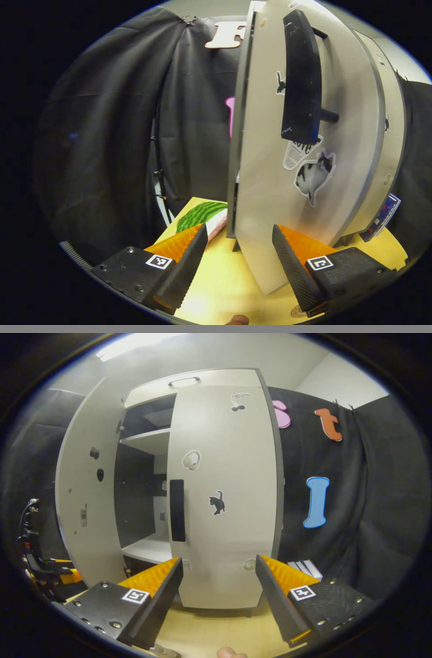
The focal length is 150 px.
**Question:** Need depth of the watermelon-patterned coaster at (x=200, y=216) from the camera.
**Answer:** around 0.457 m

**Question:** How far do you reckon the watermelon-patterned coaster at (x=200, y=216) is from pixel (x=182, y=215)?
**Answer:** around 0.235 m

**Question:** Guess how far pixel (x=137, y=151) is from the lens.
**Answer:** around 0.548 m

